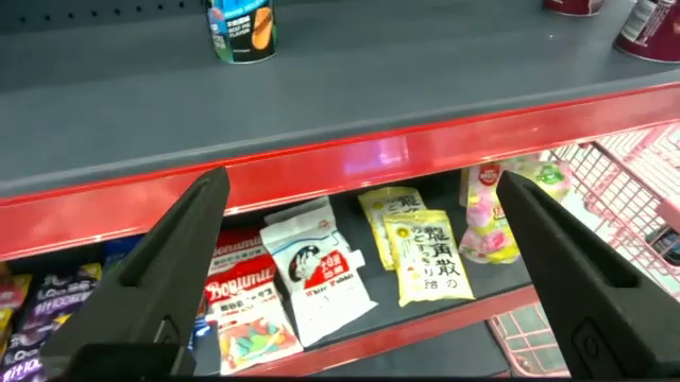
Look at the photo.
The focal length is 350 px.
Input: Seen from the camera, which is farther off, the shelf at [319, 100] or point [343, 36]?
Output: point [343, 36]
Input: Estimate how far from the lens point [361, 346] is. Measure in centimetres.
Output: 58.2 cm
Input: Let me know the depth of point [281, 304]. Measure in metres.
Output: 0.570 m
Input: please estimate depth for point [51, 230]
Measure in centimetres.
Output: 23.2 cm
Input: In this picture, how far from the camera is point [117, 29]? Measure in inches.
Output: 16.4 in
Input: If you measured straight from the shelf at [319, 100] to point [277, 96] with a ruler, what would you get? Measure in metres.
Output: 0.037 m
